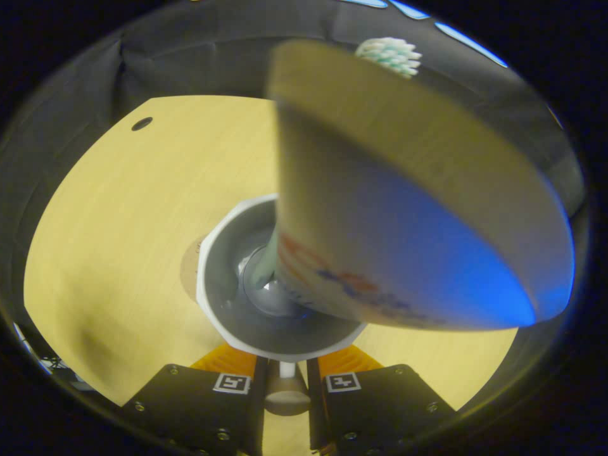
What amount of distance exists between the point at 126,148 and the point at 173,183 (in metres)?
0.191

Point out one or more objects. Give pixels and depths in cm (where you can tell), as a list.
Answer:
- toothbrush [391,56]
- toothpaste tube [400,209]
- cup [216,304]: 6.6 cm

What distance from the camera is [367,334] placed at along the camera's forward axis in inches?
6.73

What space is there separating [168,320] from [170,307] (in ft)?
0.055

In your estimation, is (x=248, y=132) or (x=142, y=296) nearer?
(x=142, y=296)

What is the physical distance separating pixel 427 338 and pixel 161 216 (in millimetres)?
356

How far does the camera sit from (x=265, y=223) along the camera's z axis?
92mm

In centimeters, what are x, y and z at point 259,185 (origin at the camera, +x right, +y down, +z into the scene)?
(-5.1, -5.8, 23.1)

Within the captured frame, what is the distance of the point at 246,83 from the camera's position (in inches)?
14.22

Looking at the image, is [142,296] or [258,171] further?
[258,171]

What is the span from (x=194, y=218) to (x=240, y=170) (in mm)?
90

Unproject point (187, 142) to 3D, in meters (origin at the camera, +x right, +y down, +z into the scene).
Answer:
(-0.177, -0.155, 0.253)

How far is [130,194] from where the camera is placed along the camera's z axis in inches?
8.06

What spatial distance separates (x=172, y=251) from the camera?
0.185m

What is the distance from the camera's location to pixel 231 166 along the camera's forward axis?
238 mm

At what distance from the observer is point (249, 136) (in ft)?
0.874

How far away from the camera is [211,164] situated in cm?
23.7

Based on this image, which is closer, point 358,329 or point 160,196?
point 358,329
